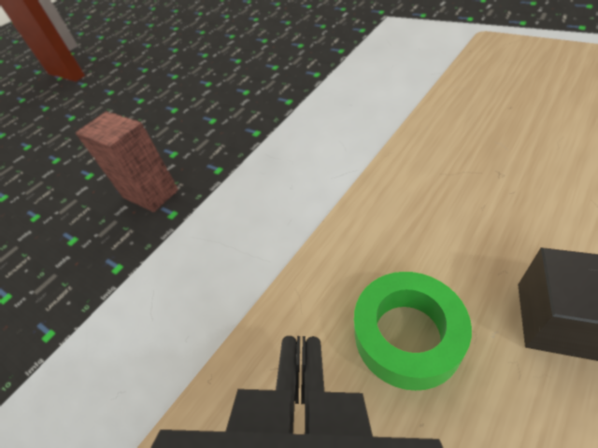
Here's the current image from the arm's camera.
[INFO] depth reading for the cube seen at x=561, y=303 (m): 0.149
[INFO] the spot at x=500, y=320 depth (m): 0.183
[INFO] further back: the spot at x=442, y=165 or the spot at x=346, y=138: spot at x=346, y=138
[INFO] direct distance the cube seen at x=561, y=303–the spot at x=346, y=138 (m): 0.196
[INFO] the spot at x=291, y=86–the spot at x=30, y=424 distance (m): 1.916
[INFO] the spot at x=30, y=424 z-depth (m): 0.185
